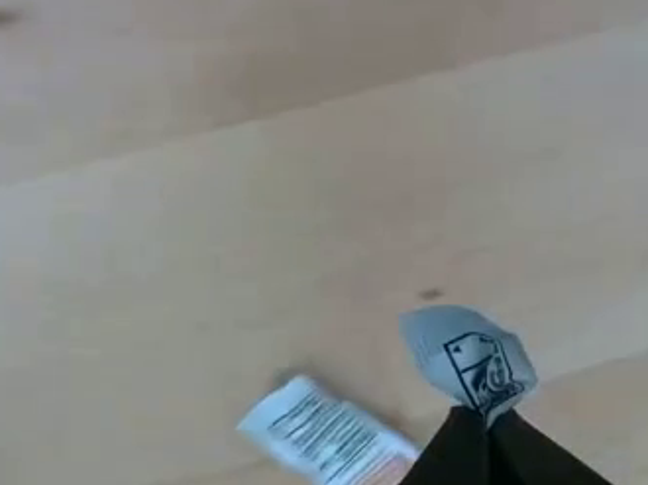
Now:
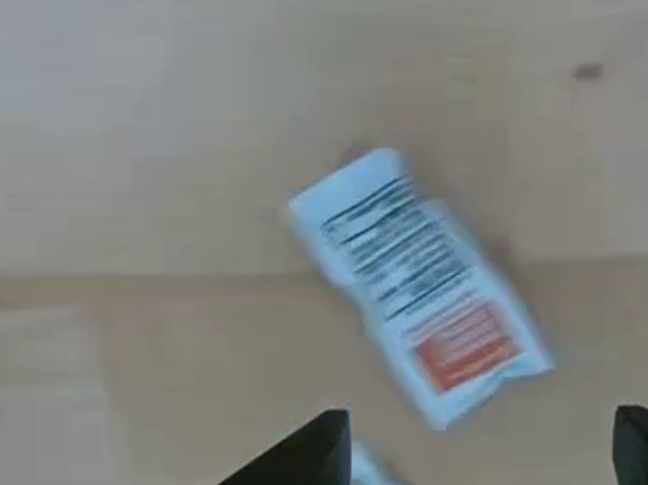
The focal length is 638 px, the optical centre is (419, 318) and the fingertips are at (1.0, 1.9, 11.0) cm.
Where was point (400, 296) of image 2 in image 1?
[334, 463]
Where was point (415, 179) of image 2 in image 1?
[323, 389]
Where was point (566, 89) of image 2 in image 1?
[417, 305]
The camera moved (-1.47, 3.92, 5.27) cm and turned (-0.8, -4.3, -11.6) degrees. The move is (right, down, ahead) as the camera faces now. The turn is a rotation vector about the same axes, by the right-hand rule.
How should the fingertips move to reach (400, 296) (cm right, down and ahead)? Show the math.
Match in image 1: (334, 463)
Lens distortion: small
With the camera's turn undone = (334, 463) rotated by (0.8, 4.3, 11.6) degrees = (356, 437)
Shift in y = 437 - 296 = 141 px
Pixels from centre = 437 - 318 = 119 px
Depth = (focal length * move down - pixels from centre * move ahead) / shift = (638 * 3.92 - 119 * 5.27) / 141 = (2500.96 - 627.13) / 141 = 1873.83 / 141 = 13.3 cm
Right of the camera = (x - centre x) * depth / focal length = (400 - 419) * 13.3 / 638 = -0.4 cm
Down from the camera = (y - centre y) * depth / focal length = (296 - 318) * 13.3 / 638 = -0.5 cm
Offset = (right, down, depth) - fingertips = (-0.4, -0.5, 13.3) - (1.0, 1.9, 11.0) = (-1.4, -2.4, 2.3) cm
Would closing now pinch that exact spot? no
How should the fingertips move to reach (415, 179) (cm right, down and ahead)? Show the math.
Match in image 1: (323, 389)
Lens distortion: small
With the camera's turn undone = (323, 389) rotated by (0.8, 4.3, 11.6) degrees = (360, 364)
Shift in y = 364 - 179 = 185 px
Pixels from centre = 364 - 318 = 46 px
Depth = (focal length * move down - pixels from centre * move ahead) / shift = (638 * 3.92 - 46 * 5.27) / 185 = (2500.96 - 242.42) / 185 = 2258.54 / 185 = 12.2 cm
Right of the camera = (x - centre x) * depth / focal length = (415 - 419) * 12.2 / 638 = -0.1 cm
Down from the camera = (y - centre y) * depth / focal length = (179 - 318) * 12.2 / 638 = -2.7 cm
Offset = (right, down, depth) - fingertips = (-0.1, -2.7, 12.2) - (1.0, 1.9, 11.0) = (-1.1, -4.6, 1.2) cm
Would closing now pinch that exact spot? no
